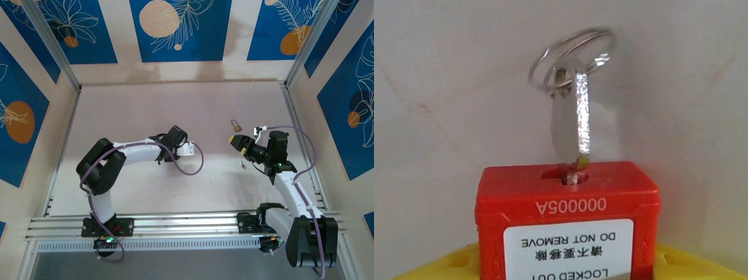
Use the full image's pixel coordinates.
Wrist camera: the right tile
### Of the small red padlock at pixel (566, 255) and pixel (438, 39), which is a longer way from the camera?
pixel (438, 39)

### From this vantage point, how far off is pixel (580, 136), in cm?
7.3 cm

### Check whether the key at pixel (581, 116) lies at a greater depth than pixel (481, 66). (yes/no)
no

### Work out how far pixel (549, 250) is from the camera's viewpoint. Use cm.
7.0 cm

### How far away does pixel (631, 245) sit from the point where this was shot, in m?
0.072 m

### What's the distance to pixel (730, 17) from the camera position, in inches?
2.8 in

